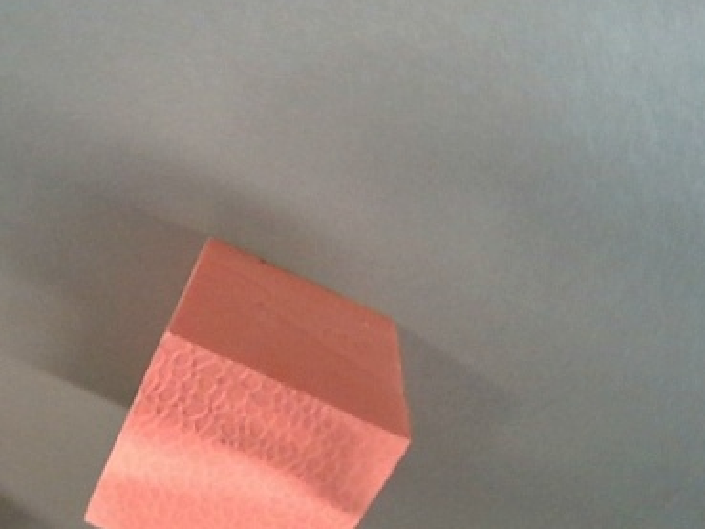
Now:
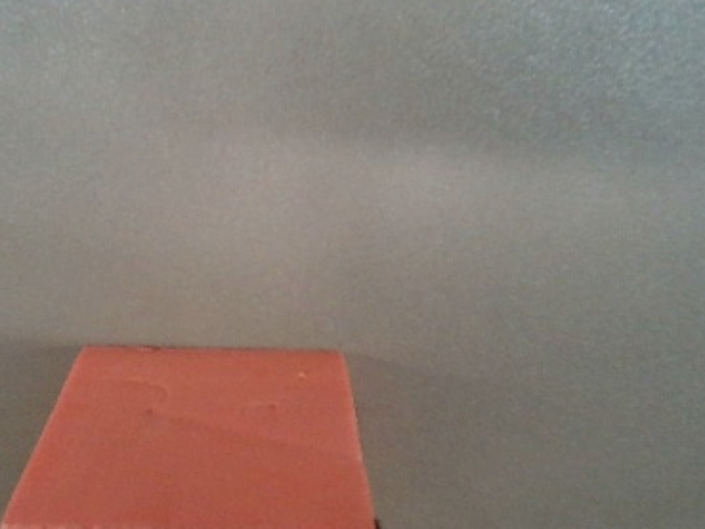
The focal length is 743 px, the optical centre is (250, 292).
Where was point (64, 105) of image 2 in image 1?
[289, 76]
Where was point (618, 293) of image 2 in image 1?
[628, 350]
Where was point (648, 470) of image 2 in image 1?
[599, 489]
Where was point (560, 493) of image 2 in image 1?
[530, 485]
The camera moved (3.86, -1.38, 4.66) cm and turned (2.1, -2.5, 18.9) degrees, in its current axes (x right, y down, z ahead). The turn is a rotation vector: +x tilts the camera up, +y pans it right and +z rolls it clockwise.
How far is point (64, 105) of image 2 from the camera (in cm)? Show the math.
Same point in image 1: (289, 76)
Lens distortion: small
Corrected for the turn = (289, 76) rotated by (-2.1, 2.5, -18.9) degrees = (253, 98)
Parallax in x = 253 - 64 = 189 px
Pixels from centre = 253 - 250 = 3 px
Depth = (focal length × move right - pixels from centre × move ahead) / parallax = (743 × 3.86 - 3 × 4.66) / 189 = (2867.98 - 13.98) / 189 = 2854 / 189 = 15.1 cm
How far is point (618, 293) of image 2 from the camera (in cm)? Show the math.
Same point in image 1: (628, 350)
Lens distortion: small
Corrected for the turn = (628, 350) rotated by (-2.1, 2.5, -18.9) degrees = (672, 244)
Parallax in x = 672 - 618 = 54 px
Pixels from centre = 672 - 250 = 422 px
Depth = (focal length × move right - pixels from centre × move ahead) / parallax = (743 × 3.86 - 422 × 4.66) / 54 = (2867.98 - 1966.52) / 54 = 901.46 / 54 = 16.7 cm
